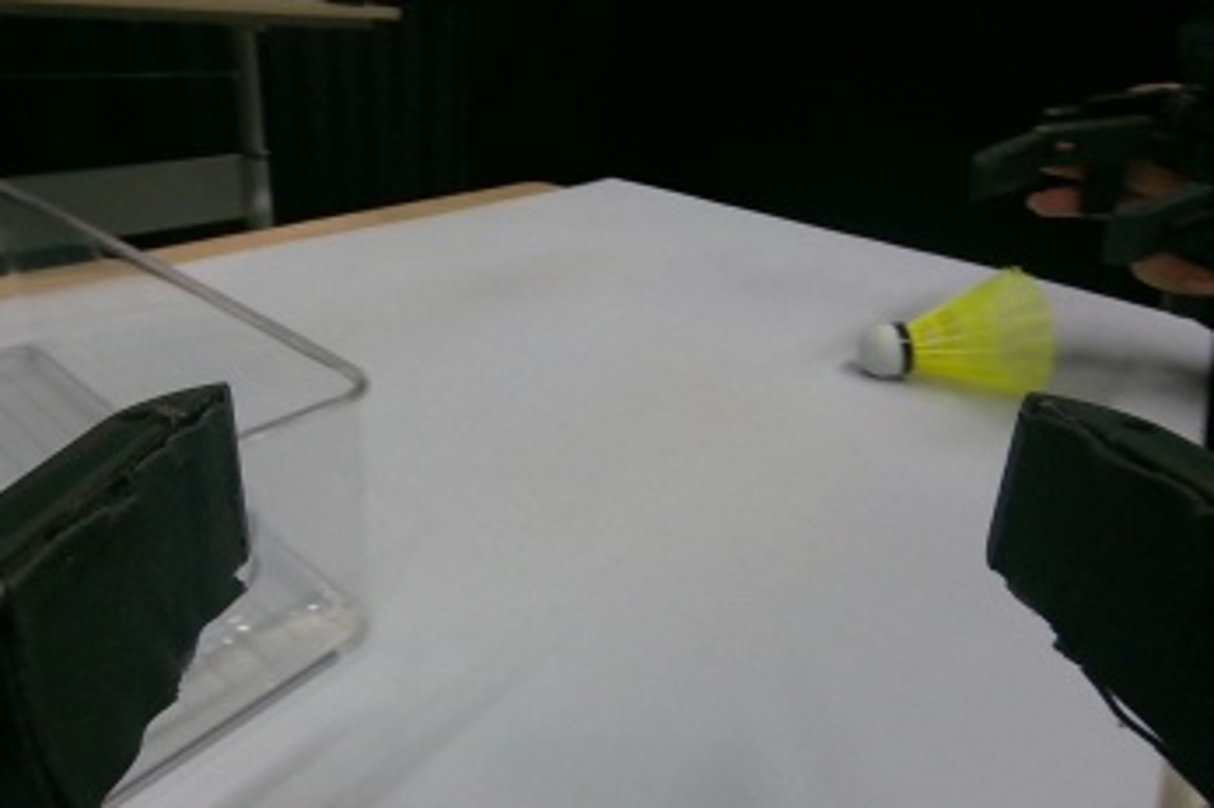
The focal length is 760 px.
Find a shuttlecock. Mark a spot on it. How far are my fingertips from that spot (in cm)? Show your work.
Where the fingertips would meet: pixel (610, 439), depth: about 11.4 cm
Shuttlecock: pixel (967, 337), depth: about 37.4 cm
Forward = object depth - fingertip depth = 37.4 - 11.4 = 26.0 cm
Right of the fingertips: about 19.9 cm
Down from the fingertips: about -3.3 cm
Straight-line distance = sqrt(forward^2 + right^2 + down^2) = sqrt(26.0^2 + 19.9^2 + (-3.3)^2) = 32.9 cm
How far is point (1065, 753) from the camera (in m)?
0.197
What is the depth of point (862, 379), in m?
0.388
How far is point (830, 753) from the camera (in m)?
0.191
